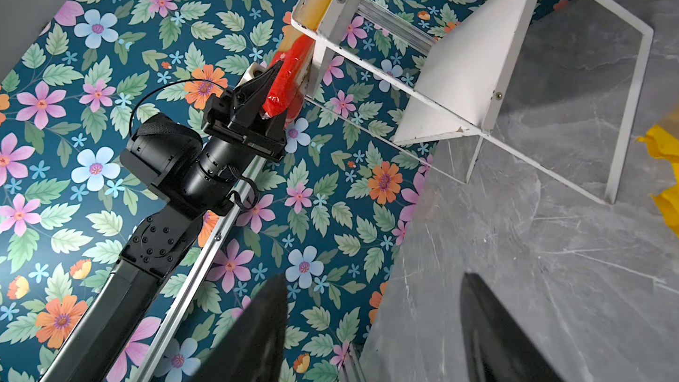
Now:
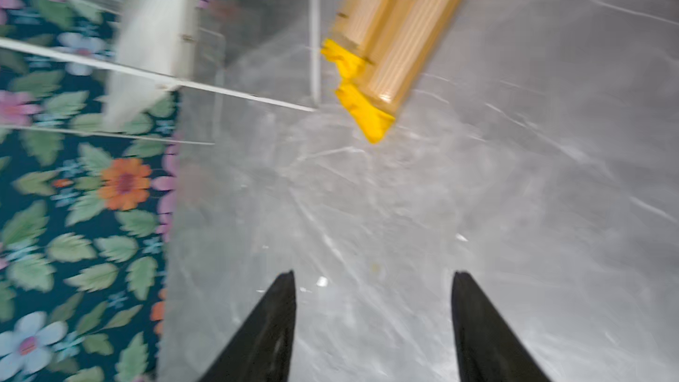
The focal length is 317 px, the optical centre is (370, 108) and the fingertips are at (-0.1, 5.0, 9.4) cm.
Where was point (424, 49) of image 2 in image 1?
out of view
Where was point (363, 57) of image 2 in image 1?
out of view
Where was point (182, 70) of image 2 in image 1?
[487, 124]
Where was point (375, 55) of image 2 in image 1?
out of view
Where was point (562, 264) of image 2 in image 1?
out of view
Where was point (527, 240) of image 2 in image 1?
out of view
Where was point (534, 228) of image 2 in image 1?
out of view
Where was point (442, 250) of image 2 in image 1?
out of view
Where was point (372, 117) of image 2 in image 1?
out of view
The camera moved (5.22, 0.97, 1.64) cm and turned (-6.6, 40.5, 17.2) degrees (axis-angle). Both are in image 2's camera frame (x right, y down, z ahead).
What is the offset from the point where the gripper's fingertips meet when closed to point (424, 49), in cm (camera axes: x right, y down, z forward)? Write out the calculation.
Same point in image 1: out of view, so can't triangulate
Depth ≈ 28.6 cm
Right of the camera ≈ 4.9 cm
Down from the camera ≈ -4.9 cm
Offset = (right, down, depth) - fingertips = (4.9, -4.9, 28.6) - (-0.1, 5.0, 9.4) = (5.0, -9.9, 19.2) cm
Between the fingers? no
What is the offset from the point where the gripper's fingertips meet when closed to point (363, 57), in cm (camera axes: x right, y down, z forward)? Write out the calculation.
Same point in image 1: out of view, so can't triangulate
Depth ≈ 31.2 cm
Right of the camera ≈ -0.7 cm
Down from the camera ≈ -4.7 cm
Offset = (right, down, depth) - fingertips = (-0.7, -4.7, 31.2) - (-0.1, 5.0, 9.4) = (-0.6, -9.7, 21.8) cm
Between the fingers? no
